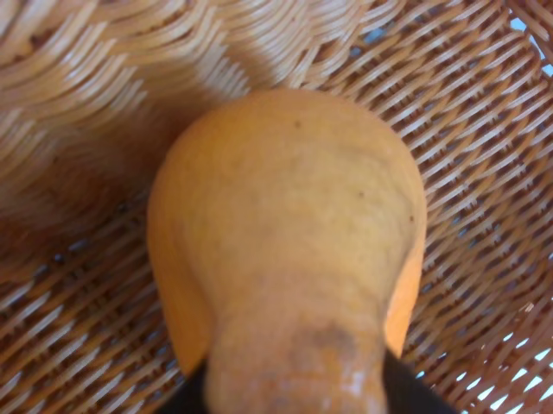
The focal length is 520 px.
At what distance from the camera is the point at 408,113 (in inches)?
7.14

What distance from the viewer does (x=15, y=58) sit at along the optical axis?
90 millimetres

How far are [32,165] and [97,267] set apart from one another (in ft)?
0.168

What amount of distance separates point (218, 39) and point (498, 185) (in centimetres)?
11.8

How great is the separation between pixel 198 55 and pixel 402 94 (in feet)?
0.280

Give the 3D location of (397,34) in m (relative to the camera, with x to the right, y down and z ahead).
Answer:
(0.039, -0.060, 0.180)

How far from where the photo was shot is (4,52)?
0.288ft

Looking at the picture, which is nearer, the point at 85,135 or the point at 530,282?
the point at 85,135

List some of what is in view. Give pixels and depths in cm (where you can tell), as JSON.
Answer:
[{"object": "orange", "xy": [285, 234]}, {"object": "basket weave", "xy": [484, 190], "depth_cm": 18.8}]

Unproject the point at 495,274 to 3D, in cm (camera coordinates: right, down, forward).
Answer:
(7.7, 2.3, 19.1)

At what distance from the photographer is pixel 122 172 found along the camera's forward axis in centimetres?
14.5

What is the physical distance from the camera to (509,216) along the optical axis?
7.52 inches

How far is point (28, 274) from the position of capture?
0.515 ft

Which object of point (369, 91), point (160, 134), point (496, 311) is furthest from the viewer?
point (369, 91)

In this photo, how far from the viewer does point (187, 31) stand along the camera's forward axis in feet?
0.368

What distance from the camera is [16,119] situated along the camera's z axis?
10.3 centimetres

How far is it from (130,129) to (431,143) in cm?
10.6

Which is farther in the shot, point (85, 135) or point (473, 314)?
point (473, 314)
